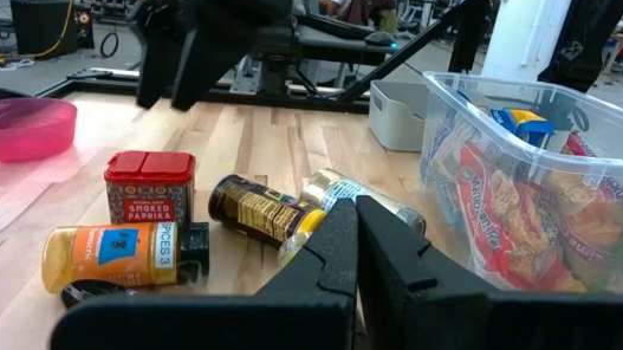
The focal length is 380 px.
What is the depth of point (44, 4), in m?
3.339
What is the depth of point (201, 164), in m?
0.498
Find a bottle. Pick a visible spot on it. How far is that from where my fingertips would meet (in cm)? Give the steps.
Where the fingertips would meet: at (352, 212), depth ≈ 11.0 cm
Bottle: at (128, 254), depth ≈ 27.2 cm
Forward = object depth - fingertip depth = 27.2 - 11.0 = 16.2 cm
Right of the fingertips ≈ -14.5 cm
Down from the fingertips ≈ 5.9 cm
Straight-line distance = √(forward² + right² + down²) = √(16.2² + (-14.5)² + 5.9²) = 22.5 cm
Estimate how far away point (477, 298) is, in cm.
3.9
